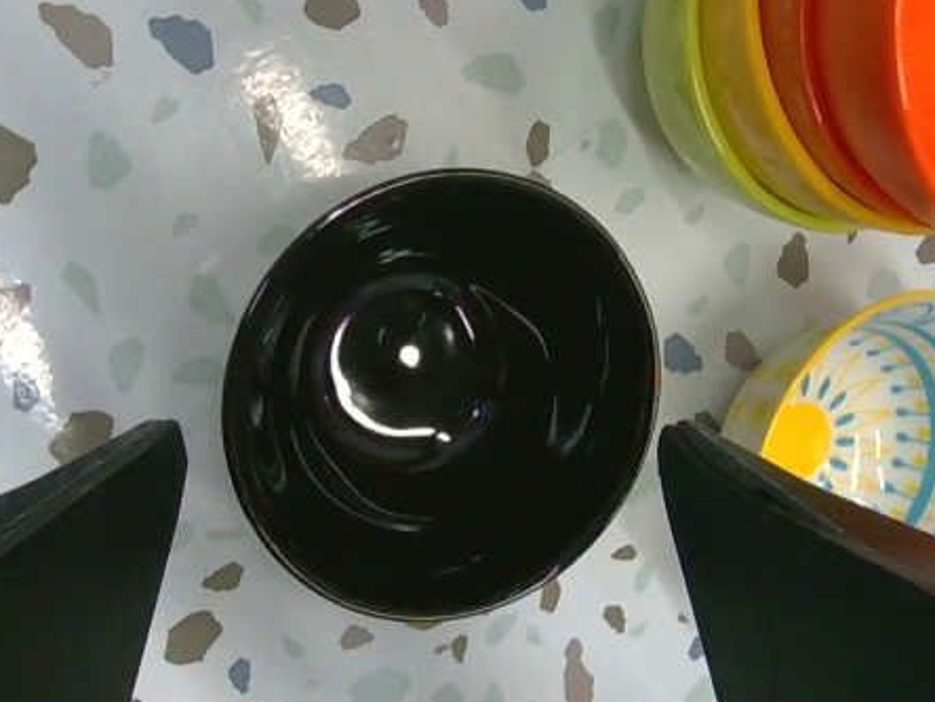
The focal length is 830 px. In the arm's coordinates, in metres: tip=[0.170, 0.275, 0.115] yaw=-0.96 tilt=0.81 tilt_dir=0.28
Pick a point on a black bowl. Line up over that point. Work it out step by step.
Black bowl: at (439, 401)
Where the gripper would land: (321, 371)
Gap right in the image: about 0.036 m
Gap up in the image: about -0.012 m
Image right, in the arm's axes = (cos(yaw), sin(yaw)) = (cos(-0.96), sin(-0.96)) = (0.574, -0.819)
Image up, in the arm's axes = (-sin(yaw), cos(yaw)) = (0.819, 0.574)
Move = gap right * image right + gap up * image up = 0.036 * (0.574, -0.819) + (-0.012) * (0.819, 0.574) = (0.011, -0.036) m
New position = tip + move = (0.170, 0.275) + (0.011, -0.036) = (0.181, 0.239) m
Distance to move = sqrt(0.011^2 + (-0.036)^2) = 0.038 m
Lined up already (within 0.02 m)? 0.038 >= 0.02, so no
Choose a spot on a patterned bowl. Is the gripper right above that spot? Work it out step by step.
Patterned bowl: at (902, 407)
Where the gripper would land: (321, 371)
Gap right in the image: about 0.218 m
Gap up in the image: about -0.025 m
Image right, in the arm's axes = (cos(yaw), sin(yaw)) = (cos(-0.96), sin(-0.96)) = (0.574, -0.819)
Image up, in the arm's axes = (-sin(yaw), cos(yaw)) = (0.819, 0.574)
Move = gap right * image right + gap up * image up = 0.218 * (0.574, -0.819) + (-0.025) * (0.819, 0.574) = (0.105, -0.193) m
New position = tip + move = (0.170, 0.275) + (0.105, -0.193) = (0.275, 0.082) m
Distance to move = sqrt(0.105^2 + (-0.193)^2) = 0.220 m
Lined up (within 0.02 m)? 0.220 >= 0.02, so no
